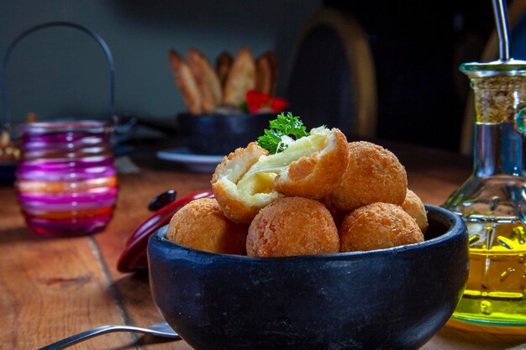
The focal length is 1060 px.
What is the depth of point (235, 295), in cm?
48.0
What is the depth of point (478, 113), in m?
0.595
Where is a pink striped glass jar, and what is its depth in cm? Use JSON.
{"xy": [66, 177], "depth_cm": 80.0}
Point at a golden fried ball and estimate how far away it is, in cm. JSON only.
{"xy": [292, 229], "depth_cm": 48.8}
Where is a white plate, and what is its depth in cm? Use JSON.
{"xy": [191, 159], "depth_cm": 110.2}
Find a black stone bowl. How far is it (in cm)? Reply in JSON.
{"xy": [220, 131], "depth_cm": 112.9}
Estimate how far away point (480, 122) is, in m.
0.595
